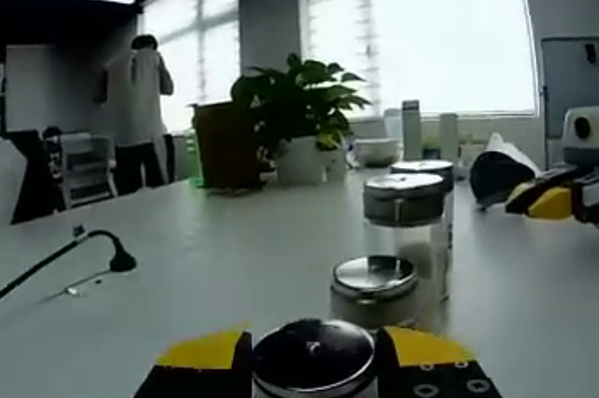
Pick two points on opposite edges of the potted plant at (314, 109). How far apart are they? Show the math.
Real size: about 30.6 cm
Opposite edges: (258, 140), (354, 88)
Apparent size = sqrt((354 - 258)^2 + (140 - 88)^2) = 109 px
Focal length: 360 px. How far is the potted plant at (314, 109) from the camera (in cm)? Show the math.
Depth = focal length * real size / apparent size = 360 * 30.6 / 109 = 101.1 cm
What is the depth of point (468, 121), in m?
2.263
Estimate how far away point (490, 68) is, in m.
2.169
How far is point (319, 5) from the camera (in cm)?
271.9
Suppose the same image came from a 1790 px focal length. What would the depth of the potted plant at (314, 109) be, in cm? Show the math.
Depth = focal length * real size / apparent size = 1790 * 30.6 / 109 = 502.5 cm
